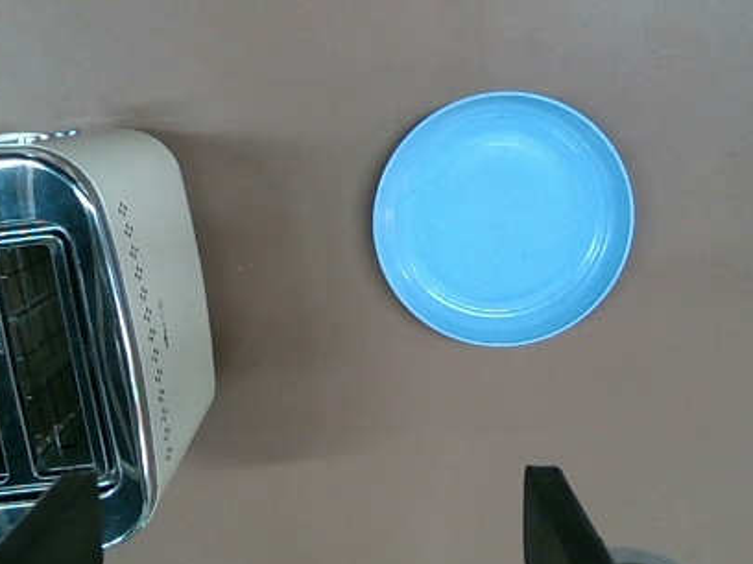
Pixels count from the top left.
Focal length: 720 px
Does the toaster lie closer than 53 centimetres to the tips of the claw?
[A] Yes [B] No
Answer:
A
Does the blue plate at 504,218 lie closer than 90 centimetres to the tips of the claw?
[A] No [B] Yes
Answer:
B
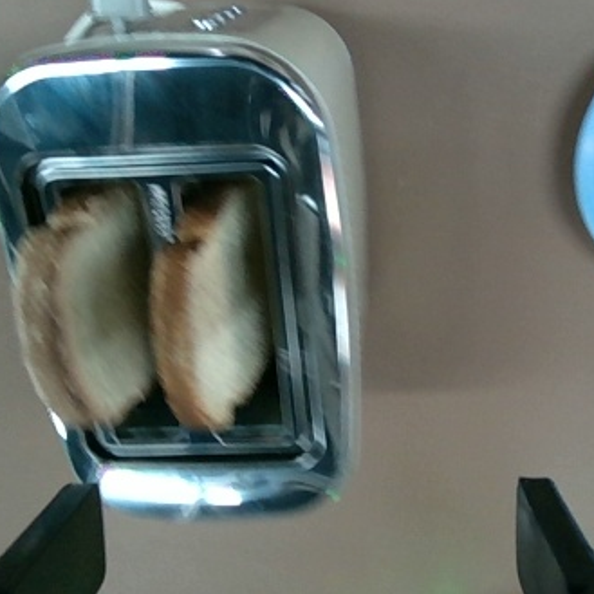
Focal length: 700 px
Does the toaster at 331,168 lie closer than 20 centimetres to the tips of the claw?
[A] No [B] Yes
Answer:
B
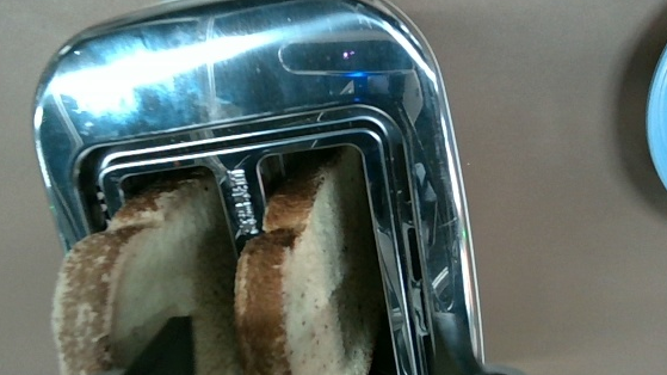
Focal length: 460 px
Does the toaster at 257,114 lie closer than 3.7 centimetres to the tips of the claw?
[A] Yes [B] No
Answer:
B
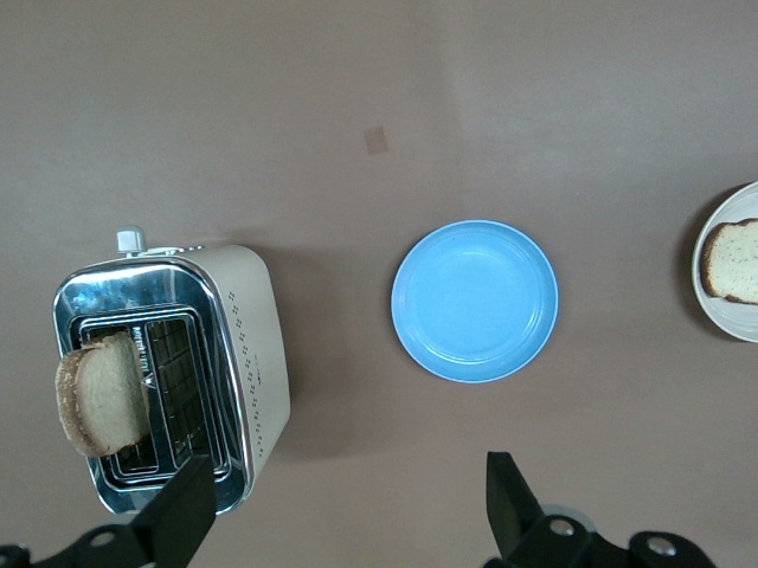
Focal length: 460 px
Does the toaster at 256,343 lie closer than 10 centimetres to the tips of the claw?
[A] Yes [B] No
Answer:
B
